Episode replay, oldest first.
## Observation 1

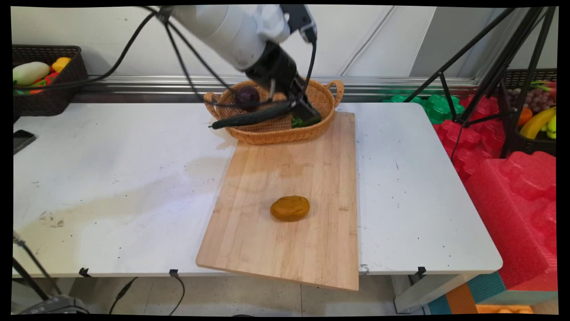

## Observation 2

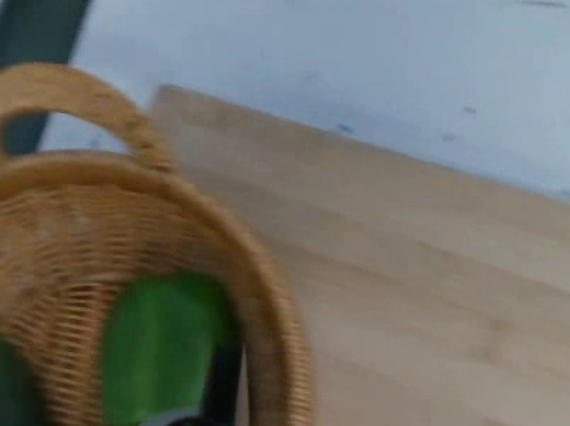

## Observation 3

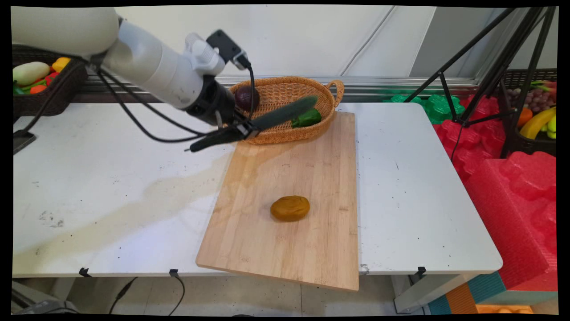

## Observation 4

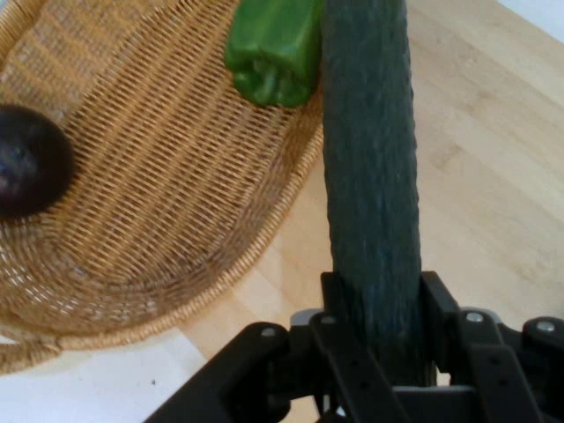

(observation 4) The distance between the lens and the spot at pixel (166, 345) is 0.37 m.
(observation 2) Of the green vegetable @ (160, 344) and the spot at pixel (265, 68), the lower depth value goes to the green vegetable @ (160, 344).
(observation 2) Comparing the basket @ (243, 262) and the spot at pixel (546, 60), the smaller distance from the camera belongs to the basket @ (243, 262).
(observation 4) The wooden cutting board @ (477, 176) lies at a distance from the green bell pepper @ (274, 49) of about 0.17 m.
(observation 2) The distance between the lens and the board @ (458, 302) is 0.43 m.
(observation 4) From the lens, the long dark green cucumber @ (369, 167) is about 0.17 m away.
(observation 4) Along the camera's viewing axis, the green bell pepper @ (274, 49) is 0.36 m out.
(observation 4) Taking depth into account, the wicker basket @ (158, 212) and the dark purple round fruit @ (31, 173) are 0.09 m apart.
